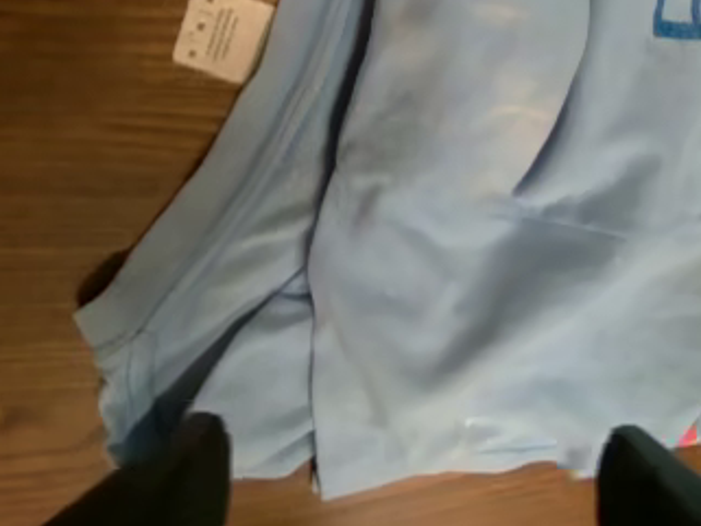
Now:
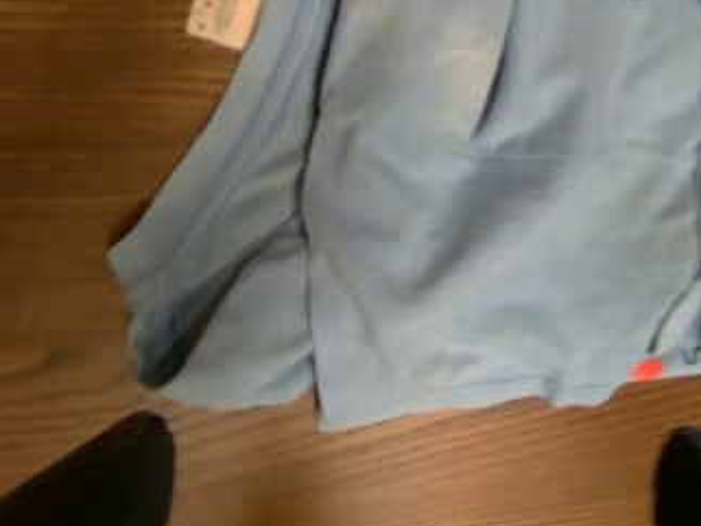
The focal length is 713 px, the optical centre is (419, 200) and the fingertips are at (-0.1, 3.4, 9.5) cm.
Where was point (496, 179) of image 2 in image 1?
[539, 246]
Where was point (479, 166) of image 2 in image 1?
[519, 228]
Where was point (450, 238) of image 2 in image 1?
[480, 314]
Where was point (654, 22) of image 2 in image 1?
out of view
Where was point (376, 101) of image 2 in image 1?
[407, 162]
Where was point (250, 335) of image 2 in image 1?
[241, 409]
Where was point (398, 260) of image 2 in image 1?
[419, 339]
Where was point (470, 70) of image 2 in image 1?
[523, 128]
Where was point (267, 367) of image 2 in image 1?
[260, 445]
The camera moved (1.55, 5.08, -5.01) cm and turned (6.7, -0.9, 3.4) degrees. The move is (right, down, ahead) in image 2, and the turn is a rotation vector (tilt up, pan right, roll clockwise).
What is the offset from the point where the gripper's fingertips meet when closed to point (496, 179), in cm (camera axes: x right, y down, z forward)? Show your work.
Match in image 1: (539, 246)
Lens distortion: small
Without the rotation = (539, 246) rotated by (-6.7, 0.9, -3.4) degrees = (557, 323)
Disparity in y = 323 - 179 = 144 px
Pixels from centre = 323 - 200 = 123 px
Depth = (focal length · move down - pixels from centre · move ahead) / disparity = (713 · 5.08 - 123 · (-5.01)) / 144 = (3622.04 - (-616.23)) / 144 = 4238.27 / 144 = 29.4 cm
Right of the camera = (x - centre x) · depth / focal length = (496 - 419) · 29.4 / 713 = 3.2 cm
Down from the camera = (y - centre y) · depth / focal length = (179 - 200) · 29.4 / 713 = -0.9 cm
From the fingertips = (right, down, depth) - fingertips = (3.2, -0.9, 29.4) - (-0.1, 3.4, 9.5) = (3.3, -4.3, 19.9) cm
Between the fingers? no
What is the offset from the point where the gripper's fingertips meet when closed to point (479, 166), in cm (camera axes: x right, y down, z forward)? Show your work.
Match in image 1: (519, 228)
Lens distortion: small
Without the rotation = (519, 228) rotated by (-6.7, 0.9, -3.4) degrees = (536, 306)
Disparity in y = 306 - 166 = 140 px
Pixels from centre = 306 - 200 = 106 px
Depth = (focal length · move down - pixels from centre · move ahead) / disparity = (713 · 5.08 - 106 · (-5.01)) / 140 = (3622.04 - (-531.06)) / 140 = 4153.1 / 140 = 29.7 cm
Right of the camera = (x - centre x) · depth / focal length = (479 - 419) · 29.7 / 713 = 2.5 cm
Down from the camera = (y - centre y) · depth / focal length = (166 - 200) · 29.7 / 713 = -1.4 cm
From the fingertips = (right, down, depth) - fingertips = (2.5, -1.4, 29.7) - (-0.1, 3.4, 9.5) = (2.6, -4.8, 20.2) cm
Between the fingers? no
